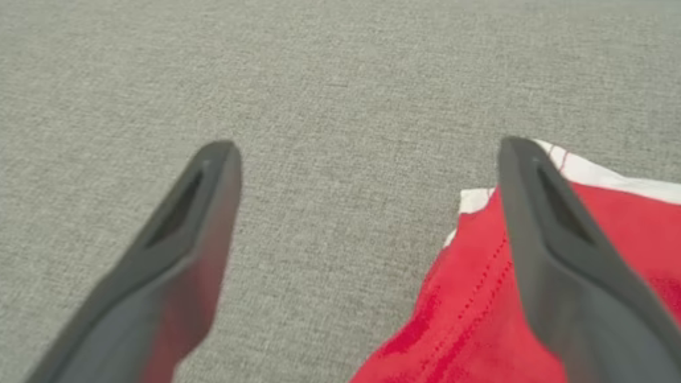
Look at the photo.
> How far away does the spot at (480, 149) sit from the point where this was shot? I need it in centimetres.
27.2 centimetres
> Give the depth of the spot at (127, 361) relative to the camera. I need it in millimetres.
75 millimetres
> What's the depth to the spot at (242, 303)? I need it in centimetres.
24.2 centimetres
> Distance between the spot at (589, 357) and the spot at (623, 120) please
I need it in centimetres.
22.7 centimetres
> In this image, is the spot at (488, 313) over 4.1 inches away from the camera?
yes
